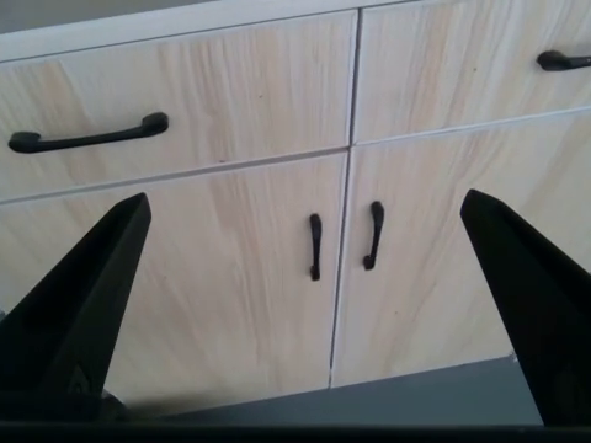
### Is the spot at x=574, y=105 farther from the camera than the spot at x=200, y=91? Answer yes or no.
Yes

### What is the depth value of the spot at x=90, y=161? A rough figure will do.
37 centimeters

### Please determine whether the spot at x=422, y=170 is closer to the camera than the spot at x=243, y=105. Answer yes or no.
No

